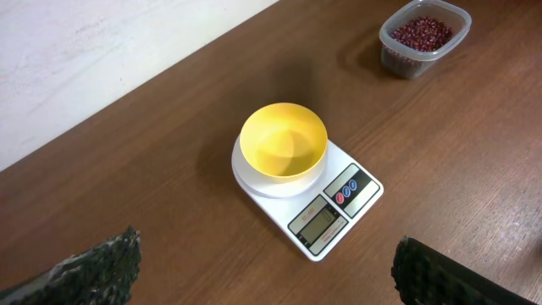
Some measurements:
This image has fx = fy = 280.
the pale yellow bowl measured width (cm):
11.5
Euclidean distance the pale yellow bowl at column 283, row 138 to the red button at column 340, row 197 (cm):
12.2
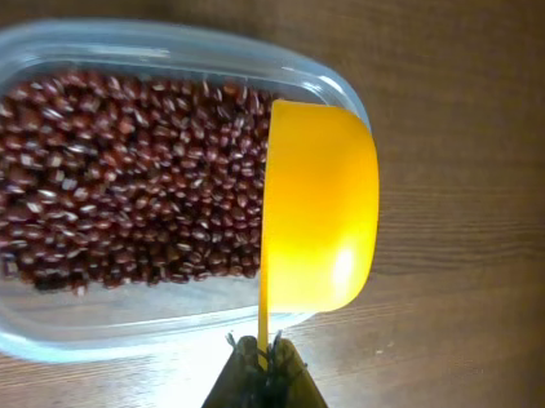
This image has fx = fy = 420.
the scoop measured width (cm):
2.8
